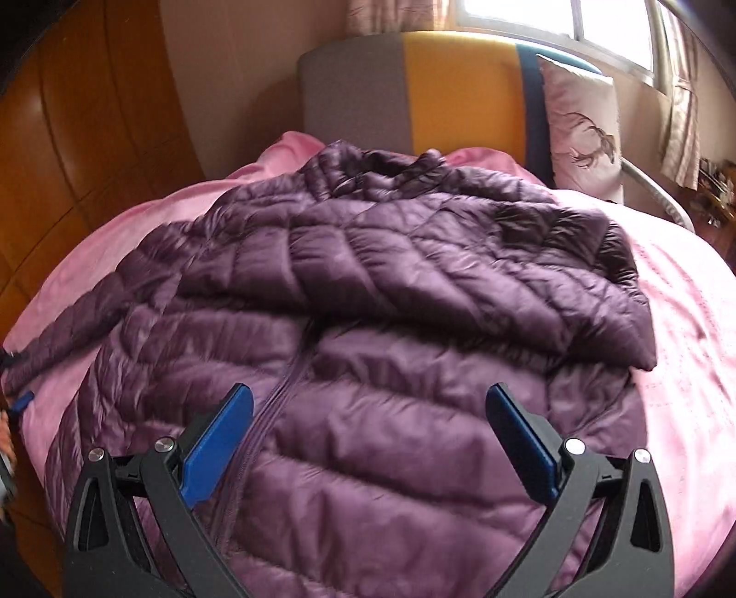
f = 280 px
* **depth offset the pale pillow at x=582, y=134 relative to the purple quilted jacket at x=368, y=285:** 0.369 m
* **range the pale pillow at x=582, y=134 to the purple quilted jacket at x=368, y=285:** 0.900 m
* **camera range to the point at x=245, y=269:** 0.202 m
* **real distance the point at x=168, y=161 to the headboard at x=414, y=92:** 1.146 m
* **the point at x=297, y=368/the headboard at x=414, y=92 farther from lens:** the headboard at x=414, y=92
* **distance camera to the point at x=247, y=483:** 0.116 m
